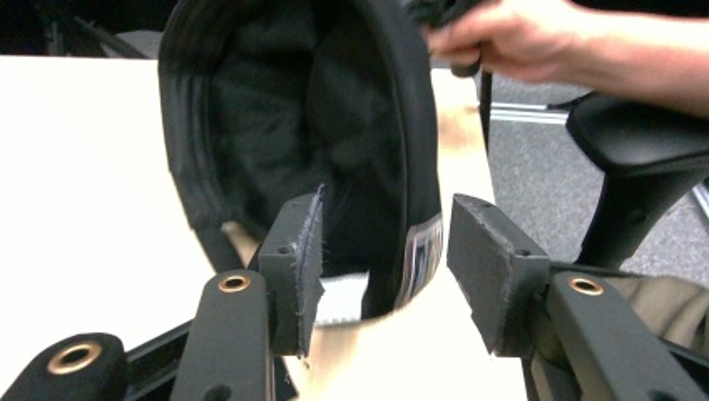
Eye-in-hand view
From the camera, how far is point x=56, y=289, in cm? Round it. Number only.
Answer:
26
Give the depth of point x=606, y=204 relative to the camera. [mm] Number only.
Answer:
432
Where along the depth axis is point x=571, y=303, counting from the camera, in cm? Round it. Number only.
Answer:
6
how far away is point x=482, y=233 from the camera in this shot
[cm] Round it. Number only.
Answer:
8
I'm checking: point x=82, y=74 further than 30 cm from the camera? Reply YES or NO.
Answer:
YES.
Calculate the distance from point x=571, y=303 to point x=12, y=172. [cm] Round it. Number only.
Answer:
44
